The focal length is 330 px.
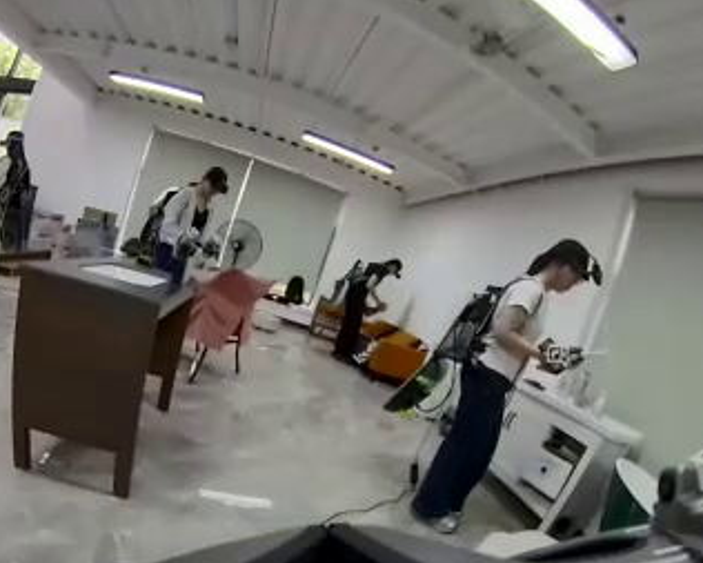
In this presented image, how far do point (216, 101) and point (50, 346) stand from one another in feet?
14.443

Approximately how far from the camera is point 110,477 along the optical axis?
2.975ft

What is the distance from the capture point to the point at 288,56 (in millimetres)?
2972

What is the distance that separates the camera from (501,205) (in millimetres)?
3710

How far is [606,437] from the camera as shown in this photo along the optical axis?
1.399 m

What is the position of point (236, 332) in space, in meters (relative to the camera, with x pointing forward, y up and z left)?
(2.293, -0.347, 0.817)

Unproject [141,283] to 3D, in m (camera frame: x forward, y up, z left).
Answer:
(1.042, 0.020, 0.718)

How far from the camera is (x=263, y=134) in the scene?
501.8cm

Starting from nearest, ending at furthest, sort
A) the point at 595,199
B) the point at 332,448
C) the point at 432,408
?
the point at 332,448
the point at 595,199
the point at 432,408

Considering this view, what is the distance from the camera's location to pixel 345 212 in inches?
216.73

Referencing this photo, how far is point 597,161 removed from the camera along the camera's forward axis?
246.2cm

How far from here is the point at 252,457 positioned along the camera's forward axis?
143.5cm

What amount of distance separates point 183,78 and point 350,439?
420.1 cm

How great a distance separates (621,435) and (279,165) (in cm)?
516.4

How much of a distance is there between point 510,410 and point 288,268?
13.167 ft

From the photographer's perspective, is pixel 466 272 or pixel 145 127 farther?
pixel 145 127

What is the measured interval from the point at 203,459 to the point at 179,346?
0.589 m

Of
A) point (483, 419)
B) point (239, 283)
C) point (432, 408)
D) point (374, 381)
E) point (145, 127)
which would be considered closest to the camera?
point (483, 419)

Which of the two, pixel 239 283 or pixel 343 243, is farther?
pixel 343 243

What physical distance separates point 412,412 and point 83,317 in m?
2.957

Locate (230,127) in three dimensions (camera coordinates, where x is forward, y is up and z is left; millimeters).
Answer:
(4875, 2378, 1754)

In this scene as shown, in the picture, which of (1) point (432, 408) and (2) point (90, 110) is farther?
(2) point (90, 110)

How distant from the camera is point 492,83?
251.4cm
